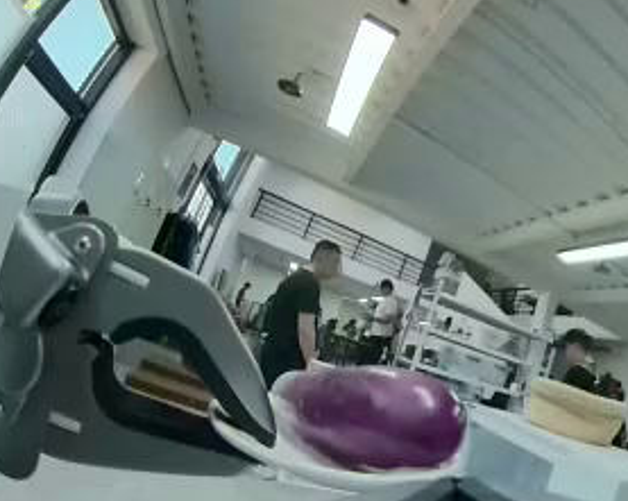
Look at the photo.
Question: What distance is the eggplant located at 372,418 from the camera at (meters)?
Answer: 0.118 m.

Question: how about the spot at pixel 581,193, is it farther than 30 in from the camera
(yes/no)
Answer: Yes.

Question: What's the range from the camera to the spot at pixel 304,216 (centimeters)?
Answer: 502.6 cm.

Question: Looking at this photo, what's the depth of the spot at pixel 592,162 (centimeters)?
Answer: 183.1 cm.

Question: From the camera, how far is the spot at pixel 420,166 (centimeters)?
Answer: 299.3 cm.

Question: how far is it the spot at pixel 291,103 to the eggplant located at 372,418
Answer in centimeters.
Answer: 340.3 cm.

